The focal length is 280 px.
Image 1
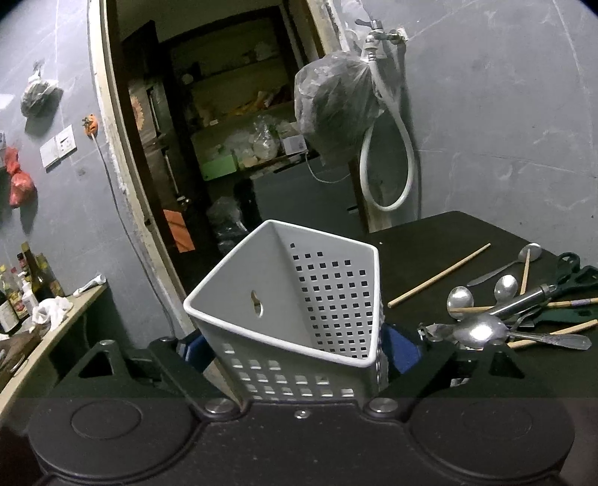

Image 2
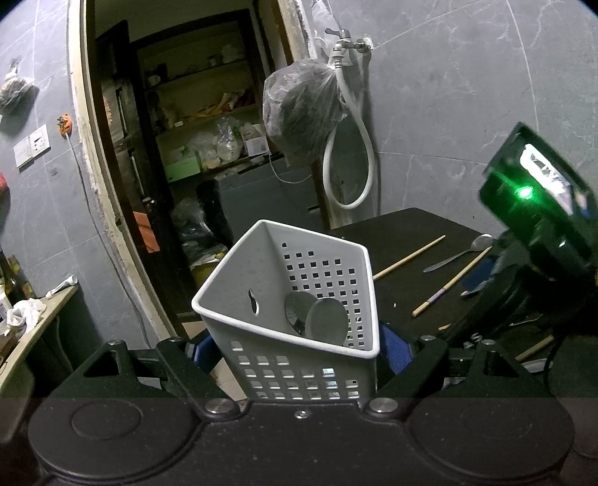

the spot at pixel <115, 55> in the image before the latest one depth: 25 inches
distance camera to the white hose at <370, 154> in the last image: 30 inches
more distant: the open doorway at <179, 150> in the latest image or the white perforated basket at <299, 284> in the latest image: the open doorway
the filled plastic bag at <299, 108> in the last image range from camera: 24 inches
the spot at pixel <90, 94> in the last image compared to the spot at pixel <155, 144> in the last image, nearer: the spot at pixel <90, 94> in the last image
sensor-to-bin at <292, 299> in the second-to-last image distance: 9 inches
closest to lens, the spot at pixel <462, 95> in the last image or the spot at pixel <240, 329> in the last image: the spot at pixel <240, 329> in the last image
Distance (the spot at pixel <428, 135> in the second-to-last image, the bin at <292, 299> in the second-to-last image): 25 inches
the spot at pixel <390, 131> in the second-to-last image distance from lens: 28 inches
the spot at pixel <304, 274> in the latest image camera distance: 9 inches
